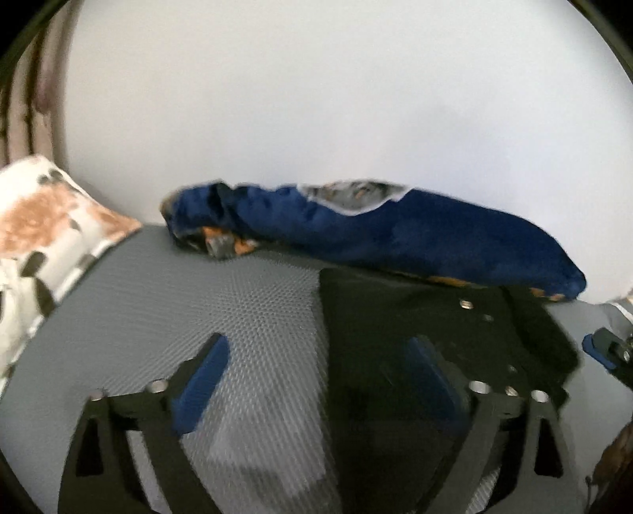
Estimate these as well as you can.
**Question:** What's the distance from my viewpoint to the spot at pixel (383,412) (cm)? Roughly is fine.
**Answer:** In camera coordinates, the spot at pixel (383,412) has a depth of 15 centimeters.

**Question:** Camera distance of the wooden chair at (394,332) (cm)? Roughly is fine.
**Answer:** I can't find the wooden chair in this picture.

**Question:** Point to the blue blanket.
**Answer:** (396,233)

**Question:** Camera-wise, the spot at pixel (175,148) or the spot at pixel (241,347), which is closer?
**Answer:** Between the spot at pixel (175,148) and the spot at pixel (241,347), the one closer to the camera is the spot at pixel (241,347).

